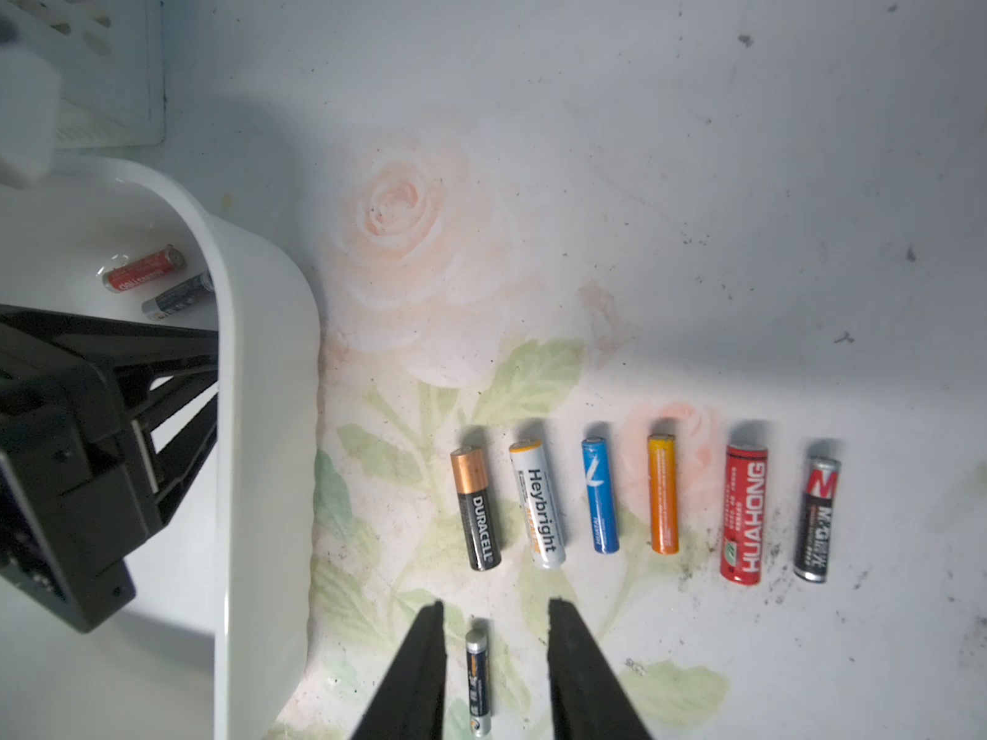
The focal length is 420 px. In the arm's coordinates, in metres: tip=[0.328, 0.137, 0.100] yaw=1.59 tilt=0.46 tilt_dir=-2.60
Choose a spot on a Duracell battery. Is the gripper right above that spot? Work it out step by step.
Duracell battery: pixel (470, 473)
Where the gripper would land: (529, 502)
Gap right in the image ≈ -0.025 m
Gap up in the image ≈ 0.008 m
Image right, in the arm's axes = (cos(yaw), sin(yaw)) = (cos(1.59), sin(1.59)) = (-0.019, 1.000)
Image up, in the arm's axes = (-sin(yaw), cos(yaw)) = (-1.000, -0.019)
Move = gap right × image right + gap up × image up = -0.025 × (-0.019, 1.000) + 0.008 × (-1.000, -0.019) = (-0.008, -0.025) m
Goal = tip + move = (0.328, 0.137) + (-0.008, -0.025) = (0.320, 0.112) m
Length of the move = √((-0.008)² + (-0.025)²) = 0.026 m
Lined up (within 0.02 m)? 0.026 ≥ 0.02, so no
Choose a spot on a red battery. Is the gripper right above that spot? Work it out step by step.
Red battery: pixel (161, 263)
Where the gripper would land: (529, 502)
Gap right in the image ≈ -0.179 m
Gap up in the image ≈ 0.094 m
Image right, in the arm's axes = (cos(yaw), sin(yaw)) = (cos(1.59), sin(1.59)) = (-0.019, 1.000)
Image up, in the arm's axes = (-sin(yaw), cos(yaw)) = (-1.000, -0.019)
Move = gap right × image right + gap up × image up = -0.179 × (-0.019, 1.000) + 0.094 × (-1.000, -0.019) = (-0.091, -0.181) m
Goal = tip + move = (0.328, 0.137) + (-0.091, -0.181) = (0.237, -0.044) m
Length of the move = √((-0.091)² + (-0.181)²) = 0.203 m
Lined up (within 0.02 m)? 0.203 ≥ 0.02, so no
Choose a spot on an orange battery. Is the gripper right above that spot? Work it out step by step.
Orange battery: pixel (663, 466)
Where the gripper would land: (529, 502)
Gap right in the image ≈ 0.050 m
Gap up in the image ≈ 0.016 m
Image right, in the arm's axes = (cos(yaw), sin(yaw)) = (cos(1.59), sin(1.59)) = (-0.019, 1.000)
Image up, in the arm's axes = (-sin(yaw), cos(yaw)) = (-1.000, -0.019)
Move = gap right × image right + gap up × image up = 0.050 × (-0.019, 1.000) + 0.016 × (-1.000, -0.019) = (-0.017, 0.050) m
Goal = tip + move = (0.328, 0.137) + (-0.017, 0.050) = (0.311, 0.187) m
Length of the move = √((-0.017)² + 0.050²) = 0.053 m
Lined up (within 0.02 m)? 0.053 ≥ 0.02, so no
